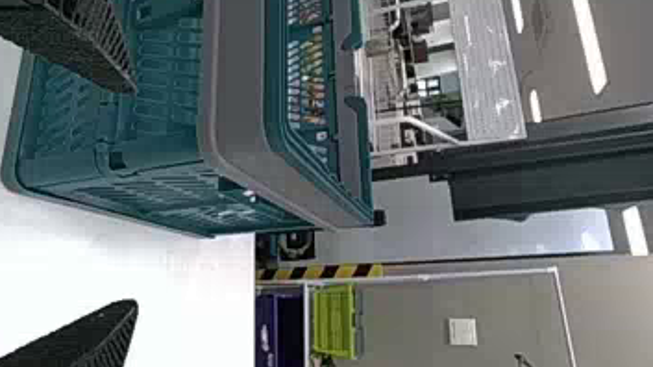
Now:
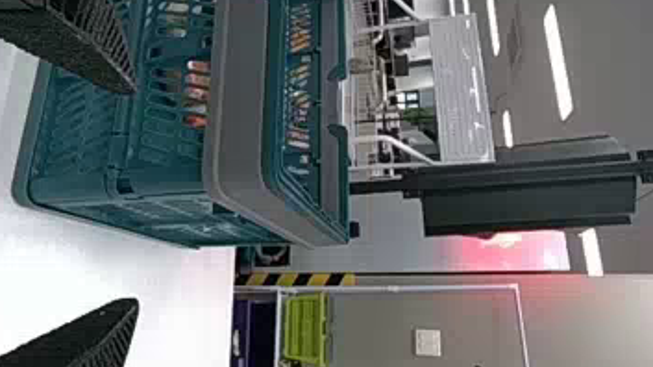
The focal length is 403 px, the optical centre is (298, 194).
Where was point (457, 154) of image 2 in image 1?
[486, 132]
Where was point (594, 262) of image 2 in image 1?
[638, 240]
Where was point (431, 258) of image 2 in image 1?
[462, 244]
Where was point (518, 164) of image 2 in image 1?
[553, 138]
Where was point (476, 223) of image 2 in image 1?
[509, 204]
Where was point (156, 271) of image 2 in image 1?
[169, 262]
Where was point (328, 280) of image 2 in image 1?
[355, 271]
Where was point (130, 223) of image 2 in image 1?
[134, 209]
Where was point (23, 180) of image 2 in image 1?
[11, 163]
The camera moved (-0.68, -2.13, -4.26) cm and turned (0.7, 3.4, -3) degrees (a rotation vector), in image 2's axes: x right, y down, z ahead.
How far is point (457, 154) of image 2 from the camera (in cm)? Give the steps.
Match in image 1: (486, 132)
Lens distortion: small
Without the rotation = (486, 132) rotated by (-0.7, -3.4, 3) degrees = (460, 148)
Disparity in y = 148 - 154 = -6 px, too small to triangulate
Depth ≈ 154.6 cm
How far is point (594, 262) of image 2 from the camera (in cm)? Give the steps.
Match in image 1: (638, 240)
Lens distortion: small
Without the rotation = (638, 240) rotated by (-0.7, -3.4, 3) degrees = (597, 259)
Disparity in x = 597 - 594 = 3 px, too small to triangulate
Depth ≈ 325.0 cm
